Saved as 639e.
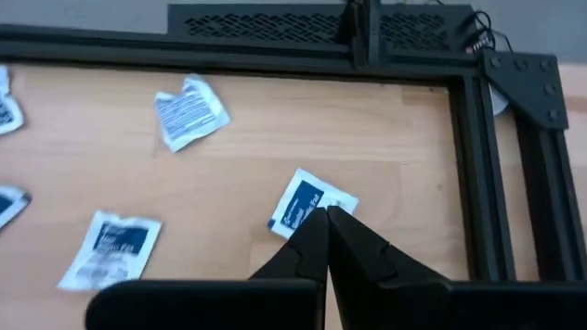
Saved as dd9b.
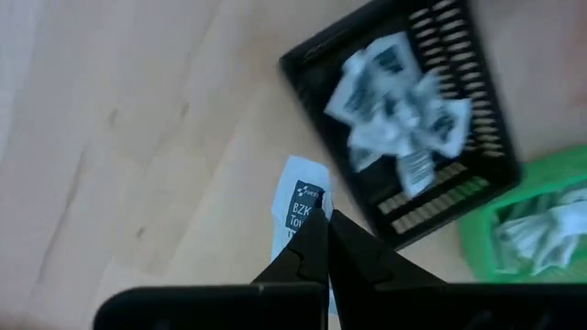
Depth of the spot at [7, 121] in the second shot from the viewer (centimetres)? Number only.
20.5
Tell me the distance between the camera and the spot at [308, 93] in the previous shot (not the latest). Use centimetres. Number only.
22.9
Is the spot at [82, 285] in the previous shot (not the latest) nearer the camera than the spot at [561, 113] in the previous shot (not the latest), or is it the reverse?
spot at [82, 285] in the previous shot (not the latest)
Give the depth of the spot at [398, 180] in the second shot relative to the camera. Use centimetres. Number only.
24.5
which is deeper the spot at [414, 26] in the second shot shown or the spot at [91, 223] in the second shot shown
spot at [91, 223] in the second shot shown
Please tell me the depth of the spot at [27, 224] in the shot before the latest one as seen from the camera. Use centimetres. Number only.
19.3
